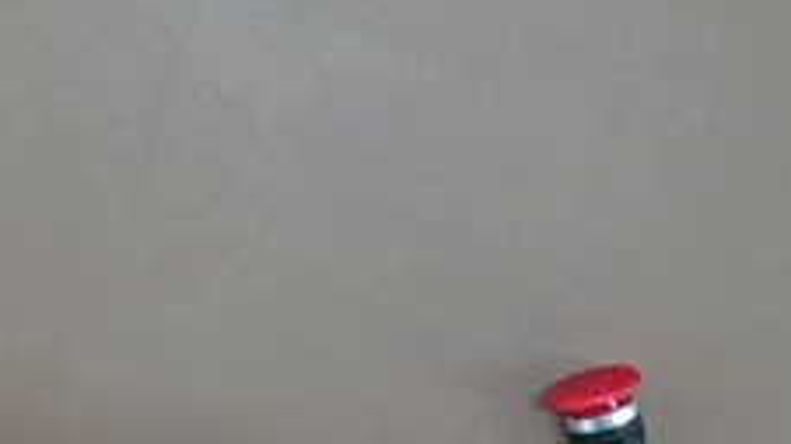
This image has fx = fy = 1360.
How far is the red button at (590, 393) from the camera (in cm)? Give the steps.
Actual size ≈ 3.8 cm
Edge pixels: (547, 406), (641, 379)
Apparent size = sqrt((641 - 547)^2 + (406 - 379)^2) = 98 px
Depth = focal length * actual size / apparent size = 1360 * 3.8 / 98 = 52.7 cm
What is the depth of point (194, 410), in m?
0.568
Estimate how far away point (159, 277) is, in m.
0.561
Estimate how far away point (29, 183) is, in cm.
55.7
